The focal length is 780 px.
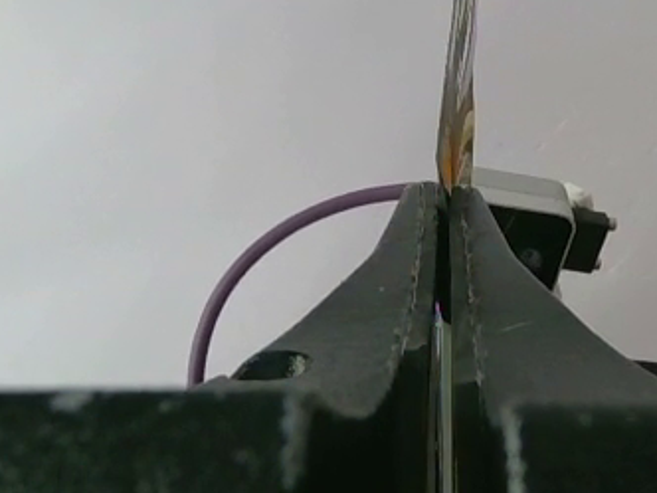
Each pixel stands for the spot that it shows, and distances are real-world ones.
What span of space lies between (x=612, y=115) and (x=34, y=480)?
0.982 meters

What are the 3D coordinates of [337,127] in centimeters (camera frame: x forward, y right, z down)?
(93.2, 1.3, -14.2)

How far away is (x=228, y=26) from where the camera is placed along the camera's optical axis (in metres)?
0.927

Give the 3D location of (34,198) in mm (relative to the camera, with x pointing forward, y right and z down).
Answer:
(957, -338, -57)

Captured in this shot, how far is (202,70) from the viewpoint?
36.73 inches

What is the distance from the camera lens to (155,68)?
0.935m

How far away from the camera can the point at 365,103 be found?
0.928m

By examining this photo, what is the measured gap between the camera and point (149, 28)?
36.65 inches

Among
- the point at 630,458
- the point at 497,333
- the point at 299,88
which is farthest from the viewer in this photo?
the point at 299,88

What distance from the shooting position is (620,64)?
924 millimetres

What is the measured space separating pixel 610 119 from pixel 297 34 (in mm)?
400

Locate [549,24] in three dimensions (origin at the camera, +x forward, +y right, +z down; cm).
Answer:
(92.5, 27.3, -27.6)

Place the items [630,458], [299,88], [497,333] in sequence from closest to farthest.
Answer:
[630,458] → [497,333] → [299,88]

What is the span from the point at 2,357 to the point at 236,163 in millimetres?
357

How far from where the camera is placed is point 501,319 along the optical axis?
0.289 ft

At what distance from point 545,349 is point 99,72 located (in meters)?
0.930

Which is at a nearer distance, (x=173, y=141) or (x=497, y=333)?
(x=497, y=333)

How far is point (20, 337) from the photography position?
974 mm

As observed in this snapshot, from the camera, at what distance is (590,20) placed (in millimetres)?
921

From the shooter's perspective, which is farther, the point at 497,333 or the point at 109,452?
the point at 497,333

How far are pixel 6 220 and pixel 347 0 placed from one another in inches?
18.64

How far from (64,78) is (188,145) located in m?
0.161
